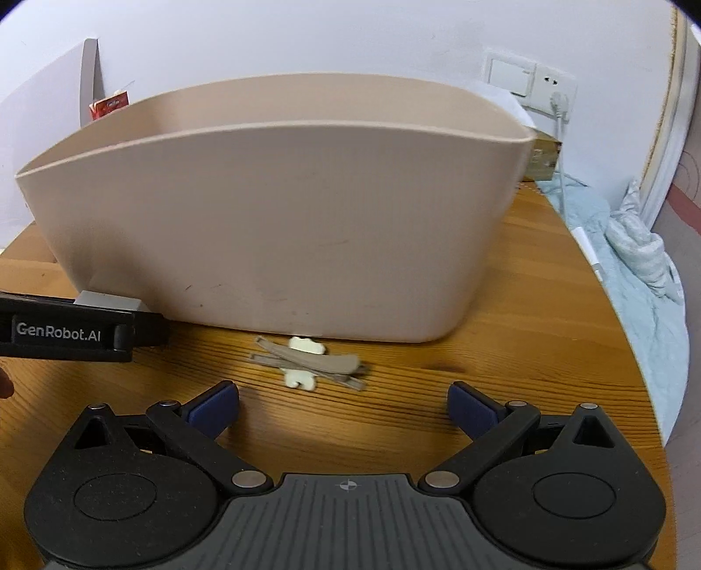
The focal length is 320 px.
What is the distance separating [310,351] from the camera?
16.5 cm

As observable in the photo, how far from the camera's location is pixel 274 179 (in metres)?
0.097

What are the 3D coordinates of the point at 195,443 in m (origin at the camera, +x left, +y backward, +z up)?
(0.037, -0.068, -0.032)

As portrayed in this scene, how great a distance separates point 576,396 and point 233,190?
0.201 metres

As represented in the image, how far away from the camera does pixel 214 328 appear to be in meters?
0.182

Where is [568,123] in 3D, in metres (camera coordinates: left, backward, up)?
(-0.390, -0.410, 0.326)

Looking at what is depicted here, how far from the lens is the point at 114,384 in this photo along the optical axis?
0.152 m

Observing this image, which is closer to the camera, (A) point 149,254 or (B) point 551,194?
(A) point 149,254

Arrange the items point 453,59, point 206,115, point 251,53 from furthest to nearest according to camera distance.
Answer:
1. point 251,53
2. point 453,59
3. point 206,115

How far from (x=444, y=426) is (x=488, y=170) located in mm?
114

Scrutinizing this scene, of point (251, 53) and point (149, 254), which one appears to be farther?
point (251, 53)

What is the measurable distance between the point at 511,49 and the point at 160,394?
61.9cm

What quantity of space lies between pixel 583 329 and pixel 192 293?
9.73 inches

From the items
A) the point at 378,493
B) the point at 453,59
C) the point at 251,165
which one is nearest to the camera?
the point at 378,493

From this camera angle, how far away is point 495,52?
36.2 cm

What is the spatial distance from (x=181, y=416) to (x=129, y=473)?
3.7 centimetres

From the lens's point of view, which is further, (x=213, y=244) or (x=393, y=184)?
(x=213, y=244)

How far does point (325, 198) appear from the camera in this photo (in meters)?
0.103

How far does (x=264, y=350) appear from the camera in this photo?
169 millimetres

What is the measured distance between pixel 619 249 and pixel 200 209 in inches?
20.74

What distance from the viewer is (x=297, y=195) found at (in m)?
0.102

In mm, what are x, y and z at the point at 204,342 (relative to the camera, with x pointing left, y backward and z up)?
(82, -176, -19)

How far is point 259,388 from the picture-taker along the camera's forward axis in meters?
0.158
